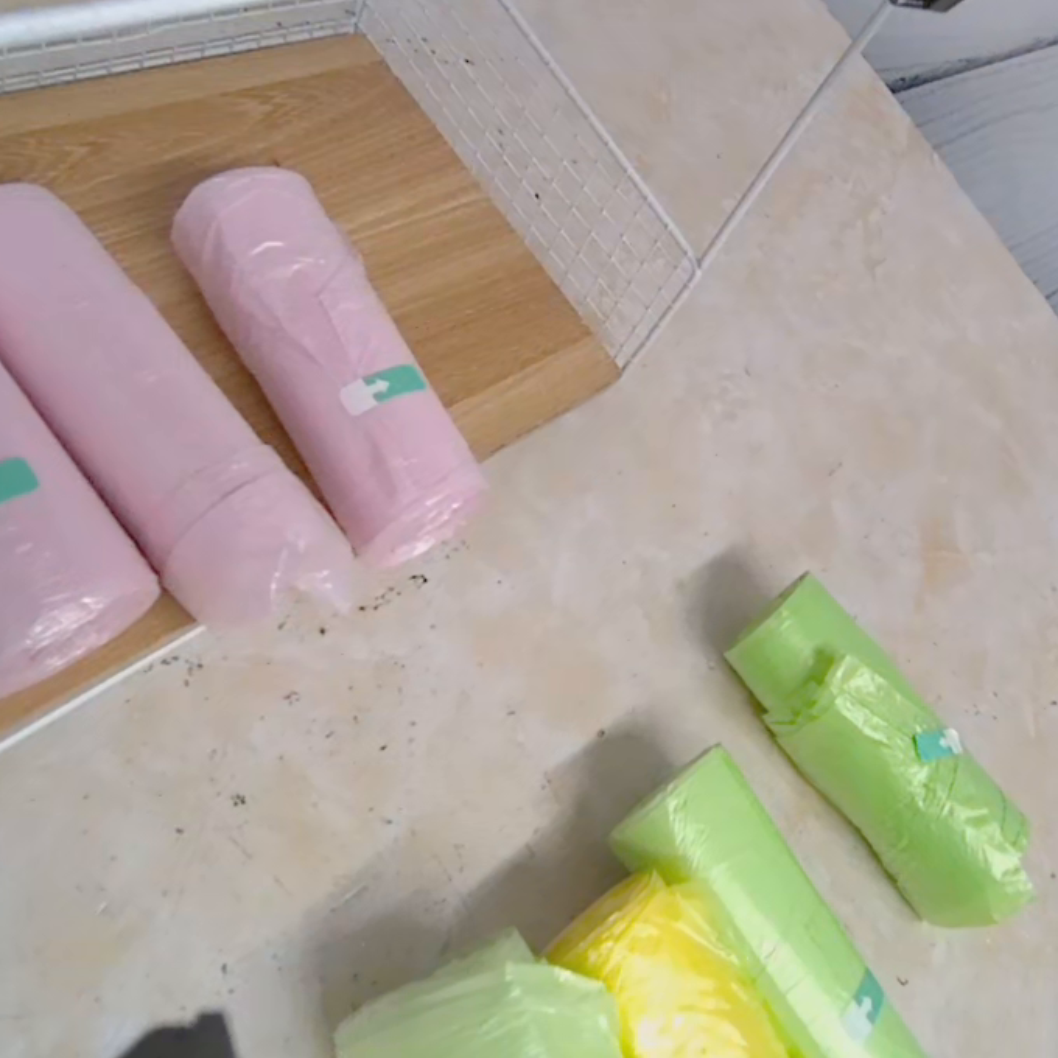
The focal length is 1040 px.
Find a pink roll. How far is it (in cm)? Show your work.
Position in the image: (259, 241)
Edges: (267, 395), (392, 321)
Apparent size = sqrt((392 - 267)**2 + (395 - 321)**2) = 145 px
Actual size ~ 4.5 cm
Distance from the camera = focal length * actual size / apparent size = 1040 * 4.5 / 145 = 32.3 cm
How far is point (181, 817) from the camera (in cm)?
30.1
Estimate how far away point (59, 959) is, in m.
0.272
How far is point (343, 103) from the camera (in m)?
0.443
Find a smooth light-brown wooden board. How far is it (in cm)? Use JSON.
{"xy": [310, 106], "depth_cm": 43.3}
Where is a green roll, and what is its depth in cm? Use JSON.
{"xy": [704, 831], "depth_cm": 34.3}
